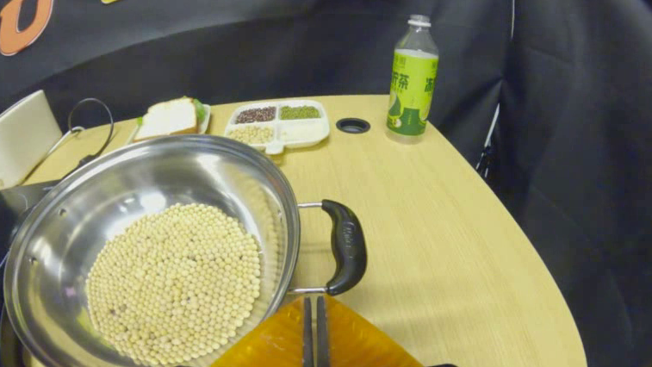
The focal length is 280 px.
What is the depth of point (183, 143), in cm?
26.7
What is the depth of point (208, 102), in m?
0.63
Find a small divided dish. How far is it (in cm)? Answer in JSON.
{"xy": [270, 133], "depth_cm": 40.4}
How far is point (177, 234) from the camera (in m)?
0.26
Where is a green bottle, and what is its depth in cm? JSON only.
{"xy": [416, 49], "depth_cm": 29.6}
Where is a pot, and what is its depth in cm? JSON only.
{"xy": [164, 171], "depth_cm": 27.4}
